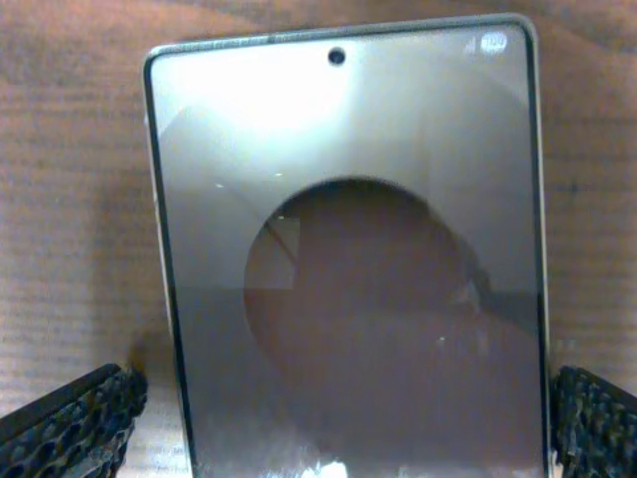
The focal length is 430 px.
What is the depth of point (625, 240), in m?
0.097
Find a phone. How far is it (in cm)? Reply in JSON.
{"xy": [347, 166], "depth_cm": 8.7}
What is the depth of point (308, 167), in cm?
8.7
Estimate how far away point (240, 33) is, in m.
0.090
